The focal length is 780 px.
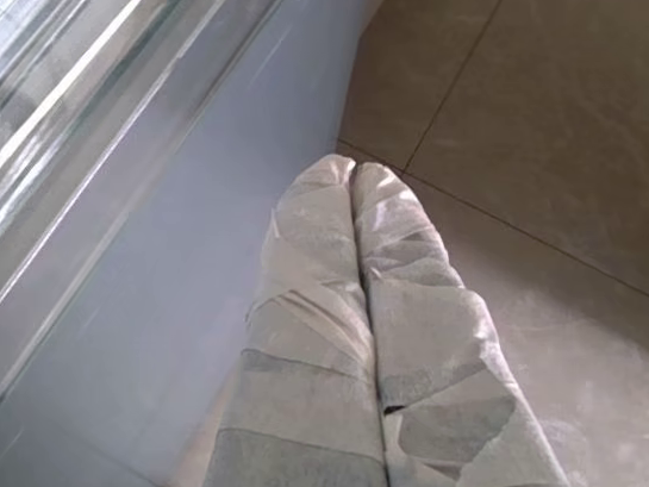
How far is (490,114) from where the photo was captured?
1.39 metres

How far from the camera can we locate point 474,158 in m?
1.34

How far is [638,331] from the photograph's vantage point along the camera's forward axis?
1.23 metres

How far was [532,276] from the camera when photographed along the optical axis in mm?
1259

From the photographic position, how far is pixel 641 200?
132.9cm

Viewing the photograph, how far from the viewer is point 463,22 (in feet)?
4.81

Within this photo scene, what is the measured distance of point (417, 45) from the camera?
1438 mm

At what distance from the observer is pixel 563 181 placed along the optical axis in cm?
133.7

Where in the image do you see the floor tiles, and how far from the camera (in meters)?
(590, 149), 1.368 meters

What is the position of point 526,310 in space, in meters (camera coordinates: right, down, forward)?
(0.310, 0.102, 1.235)

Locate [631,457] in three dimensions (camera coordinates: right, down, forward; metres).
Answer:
(0.436, 0.306, 1.148)
